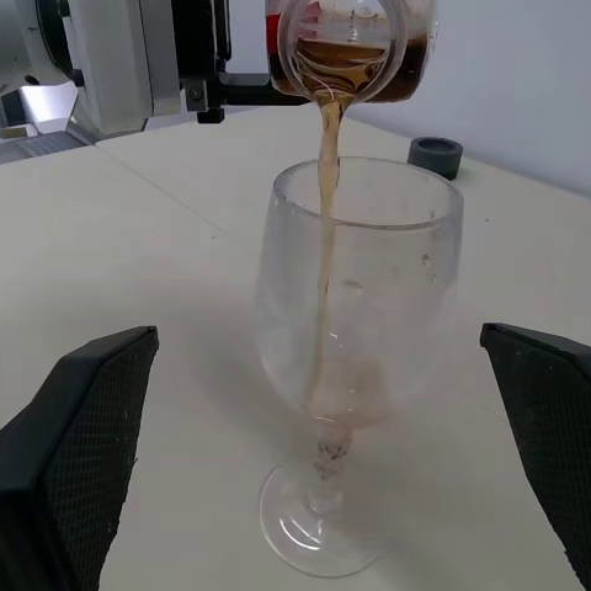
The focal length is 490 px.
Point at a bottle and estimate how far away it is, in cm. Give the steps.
Position in the image: (365, 49)
Opposite edges: (267, 51), (431, 51)
Span in the image = 431 - 267 = 164 px
Actual span: about 6.0 cm
Distance from the camera = focal length * actual span / span in the image = 490 * 6.0 / 164 = 17.9 cm
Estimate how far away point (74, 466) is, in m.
0.06
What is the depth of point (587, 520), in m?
0.07
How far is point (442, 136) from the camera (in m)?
0.68
